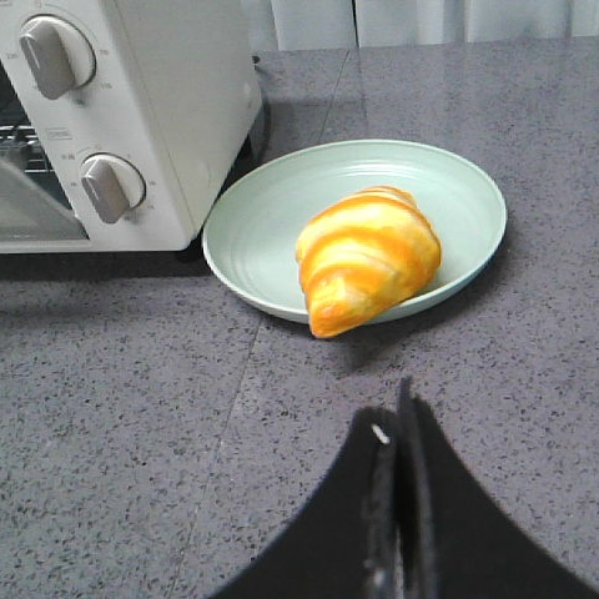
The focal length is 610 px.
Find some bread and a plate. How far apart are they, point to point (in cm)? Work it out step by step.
Bread: pixel (368, 252), depth: about 31.4 cm
Plate: pixel (257, 219), depth: about 43.5 cm
Gap in the image plane: about 8.7 cm
Depth gap = 43.5 - 31.4 = 12.1 cm
Straight-line distance = sqrt(gap in the image plane^2 + depth gap^2) = sqrt(8.7^2 + 12.1^2) = 14.9 cm
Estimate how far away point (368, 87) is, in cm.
61.6
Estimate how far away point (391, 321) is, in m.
0.36
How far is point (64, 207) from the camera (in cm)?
38.1
